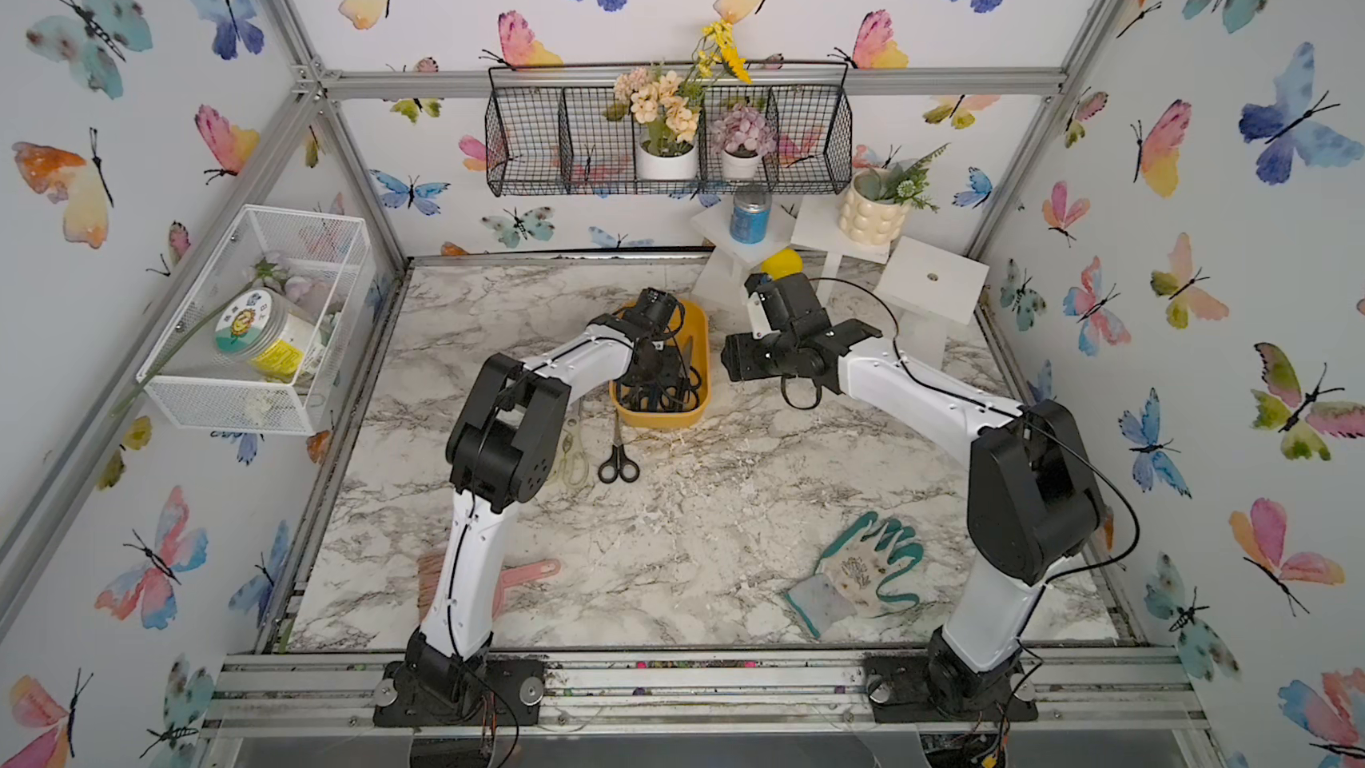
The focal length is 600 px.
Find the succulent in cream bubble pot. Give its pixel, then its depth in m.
(877, 203), 0.875 m
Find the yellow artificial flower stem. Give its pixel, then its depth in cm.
(719, 46), 83.3 cm
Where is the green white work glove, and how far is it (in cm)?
(849, 578), 82.8 cm
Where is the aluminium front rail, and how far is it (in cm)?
(1126, 690), 76.6 cm
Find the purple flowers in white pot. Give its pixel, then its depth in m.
(742, 135), 0.896 m
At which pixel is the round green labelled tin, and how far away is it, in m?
(274, 334), 0.645 m
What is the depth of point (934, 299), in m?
0.974
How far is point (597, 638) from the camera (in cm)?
80.0
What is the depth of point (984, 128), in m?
1.034
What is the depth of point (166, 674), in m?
0.691
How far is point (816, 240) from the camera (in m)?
0.959
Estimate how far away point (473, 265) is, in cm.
125.9
